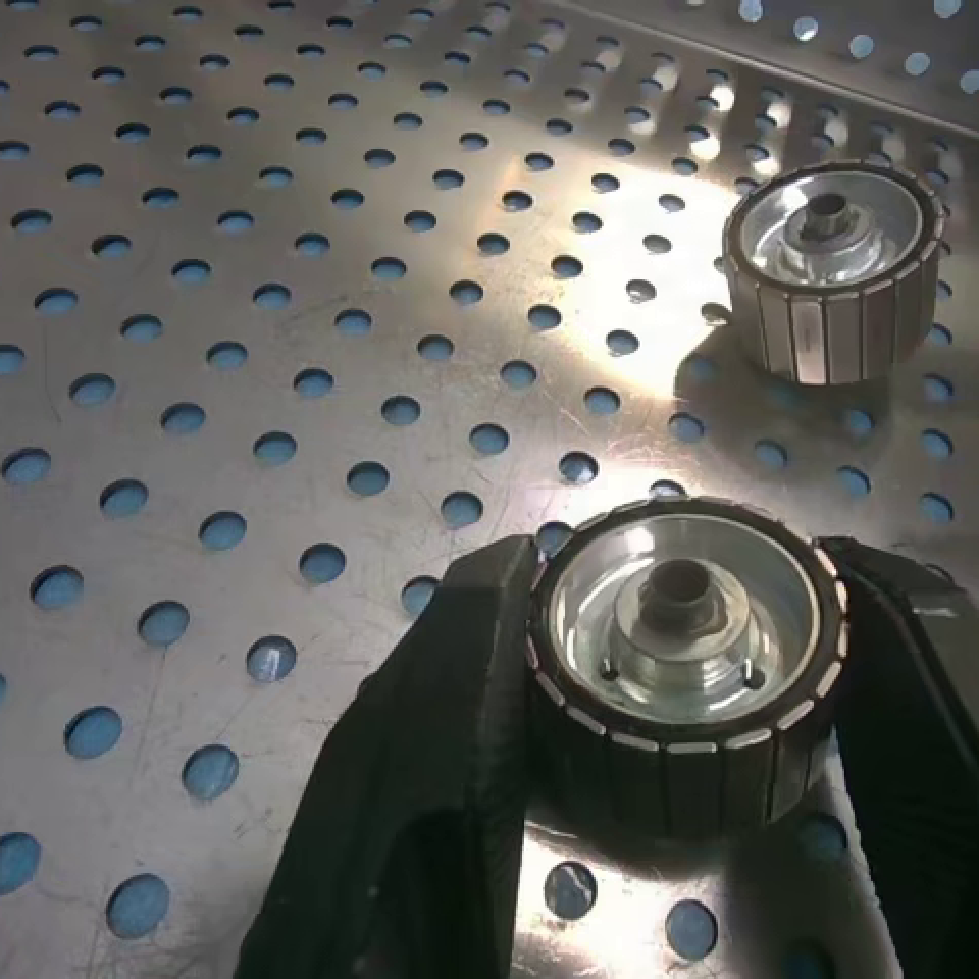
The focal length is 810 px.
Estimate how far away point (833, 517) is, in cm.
13.2
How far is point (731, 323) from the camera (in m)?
0.155
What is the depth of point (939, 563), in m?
0.130
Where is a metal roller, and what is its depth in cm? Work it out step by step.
Location: (831, 245)
Edge pixels: (833, 162), (833, 382)
Size in the image = 382 - 162 = 220 px
Physical size ≈ 4.0 cm
Depth = focal length × physical size / size in the image = 810 × 4.0 / 220 = 14.7 cm
